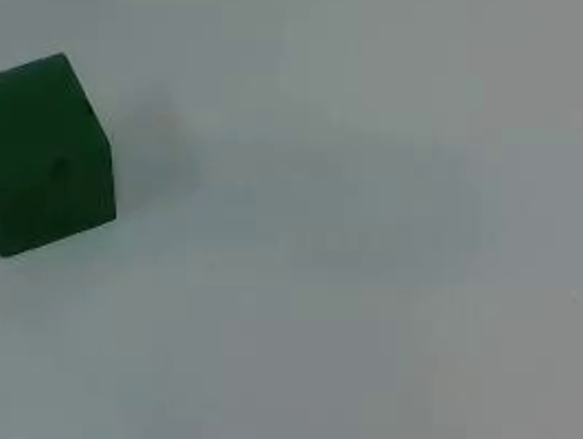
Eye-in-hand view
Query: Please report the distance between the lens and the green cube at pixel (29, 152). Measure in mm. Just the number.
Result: 473
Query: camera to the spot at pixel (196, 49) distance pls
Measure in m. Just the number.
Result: 0.569
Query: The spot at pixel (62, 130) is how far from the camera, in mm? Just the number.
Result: 479
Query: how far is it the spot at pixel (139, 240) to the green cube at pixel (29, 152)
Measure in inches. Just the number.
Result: 2.4
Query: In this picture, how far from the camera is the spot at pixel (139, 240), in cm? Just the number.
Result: 51.2
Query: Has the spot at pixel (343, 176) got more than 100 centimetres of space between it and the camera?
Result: Nope.
